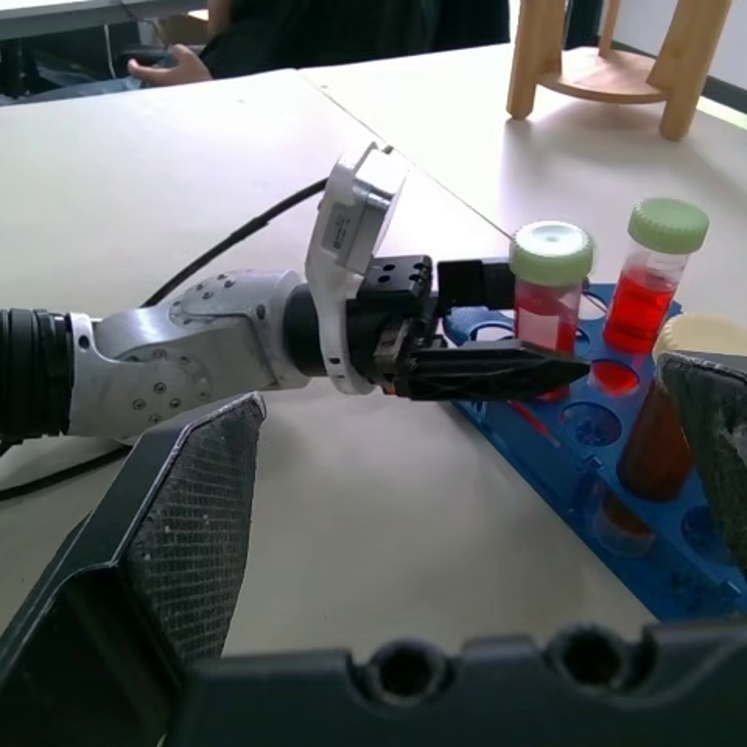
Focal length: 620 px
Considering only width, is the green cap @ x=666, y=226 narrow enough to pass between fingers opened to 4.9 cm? Yes.
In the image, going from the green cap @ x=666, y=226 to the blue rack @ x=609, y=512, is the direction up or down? Down.
